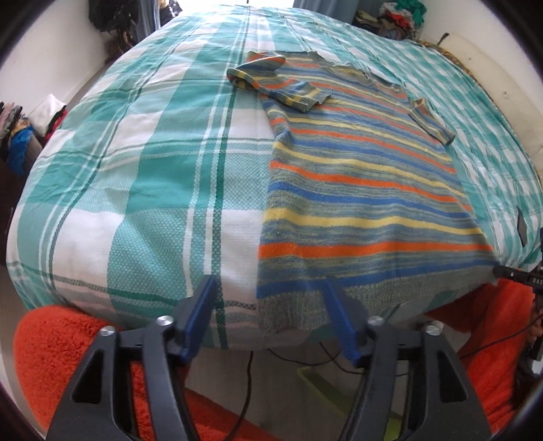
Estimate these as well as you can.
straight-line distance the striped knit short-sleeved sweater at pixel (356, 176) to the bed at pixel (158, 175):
20.1 centimetres.
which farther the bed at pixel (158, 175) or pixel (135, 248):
The bed at pixel (158, 175).
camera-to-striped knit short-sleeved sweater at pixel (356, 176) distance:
20.0 centimetres.
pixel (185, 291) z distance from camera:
13.9 centimetres.
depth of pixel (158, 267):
14.0 centimetres.
